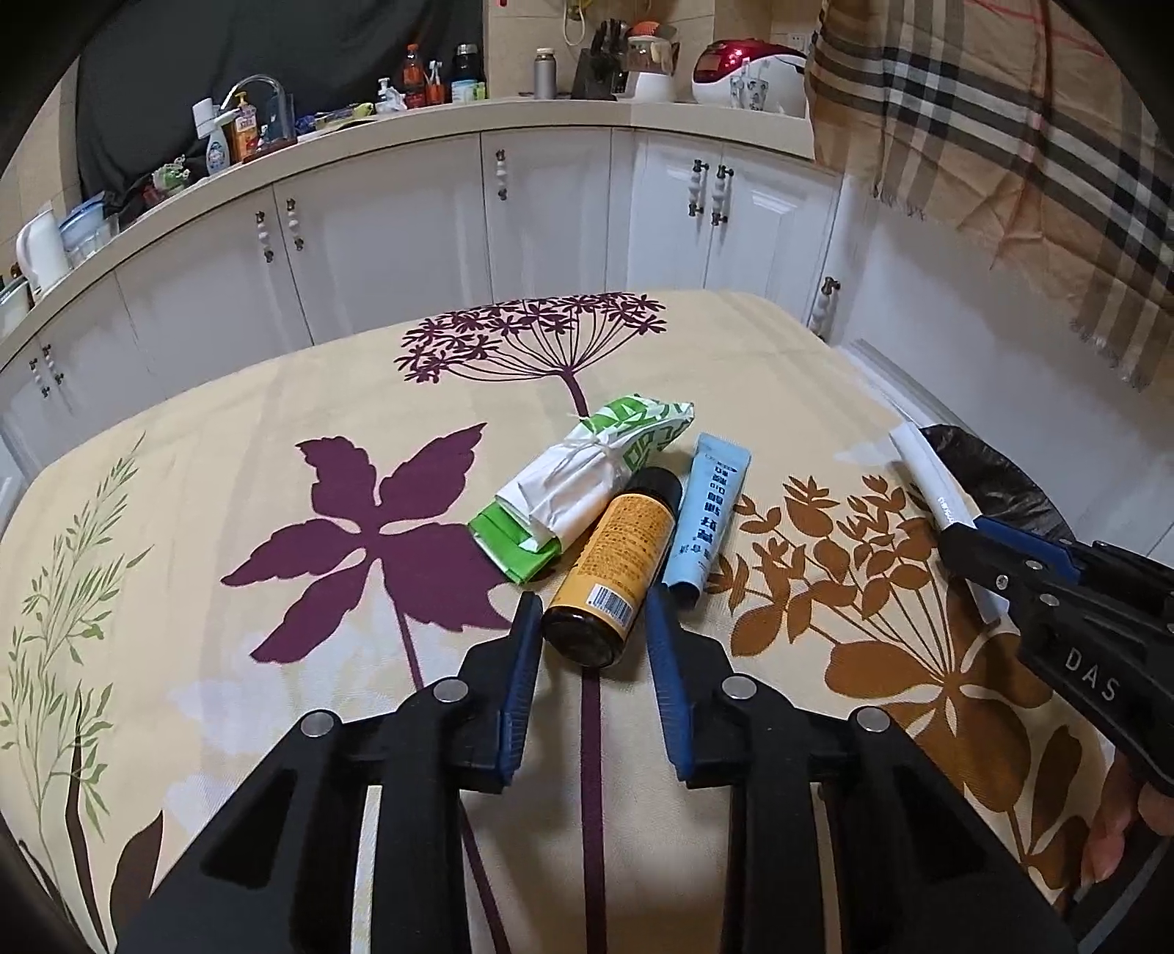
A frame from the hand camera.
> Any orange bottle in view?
Yes
